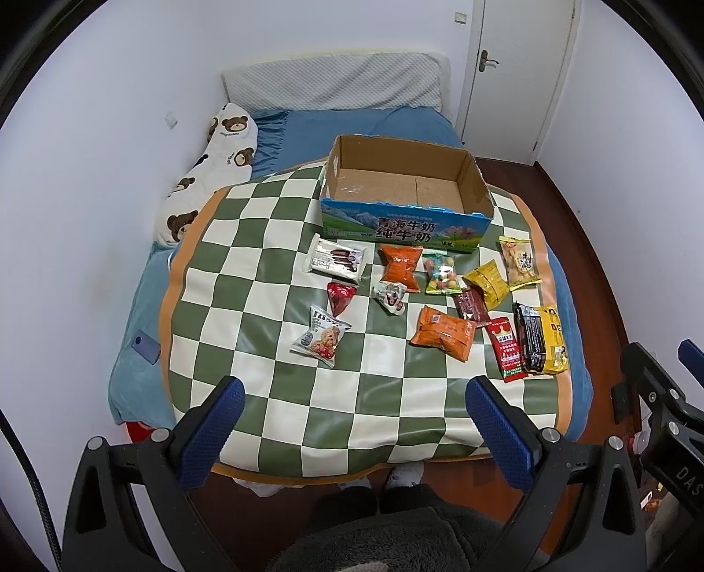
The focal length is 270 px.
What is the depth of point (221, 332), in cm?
38.3
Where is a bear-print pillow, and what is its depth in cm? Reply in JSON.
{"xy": [210, 176], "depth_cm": 106.3}
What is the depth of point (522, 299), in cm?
41.9
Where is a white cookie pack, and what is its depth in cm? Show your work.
Position in the image: (336, 261)
Endpoints: (308, 252), (363, 270)
Apparent size = sqrt((363 - 308)**2 + (270 - 252)**2) = 58 px
Physical size ~ 9.5 cm
Distance = focal length * physical size / apparent size = 270 * 9.5 / 58 = 44.2 cm
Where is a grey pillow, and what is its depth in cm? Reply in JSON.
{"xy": [334, 82], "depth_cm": 140.6}
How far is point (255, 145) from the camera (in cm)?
127.3
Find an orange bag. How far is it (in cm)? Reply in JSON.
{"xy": [443, 331], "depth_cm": 38.3}
